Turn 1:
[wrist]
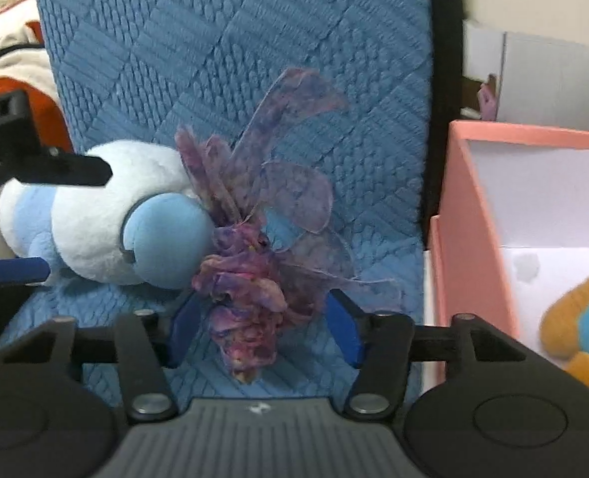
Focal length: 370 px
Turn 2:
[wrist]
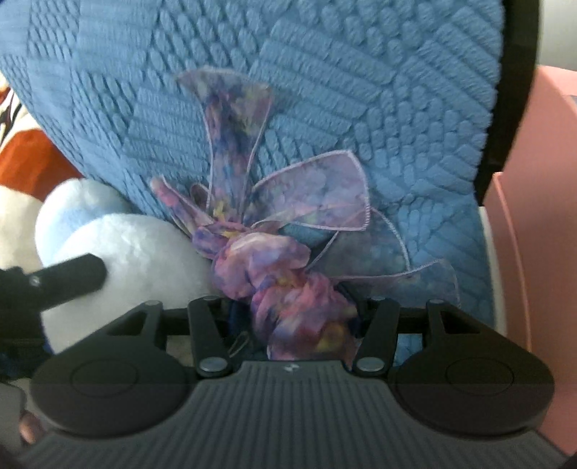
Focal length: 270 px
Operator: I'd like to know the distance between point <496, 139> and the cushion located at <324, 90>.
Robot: approx. 102 millimetres
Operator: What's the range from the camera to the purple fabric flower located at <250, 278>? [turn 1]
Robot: approx. 195 millimetres
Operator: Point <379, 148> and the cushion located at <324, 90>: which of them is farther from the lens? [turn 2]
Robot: point <379, 148>
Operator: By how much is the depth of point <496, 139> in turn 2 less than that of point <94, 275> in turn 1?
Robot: 124 millimetres
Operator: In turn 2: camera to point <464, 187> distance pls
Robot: approx. 152 millimetres
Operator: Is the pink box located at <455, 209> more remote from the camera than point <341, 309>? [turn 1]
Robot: yes
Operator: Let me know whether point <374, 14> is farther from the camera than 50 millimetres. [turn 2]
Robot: yes
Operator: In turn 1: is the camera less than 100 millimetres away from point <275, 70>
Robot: no
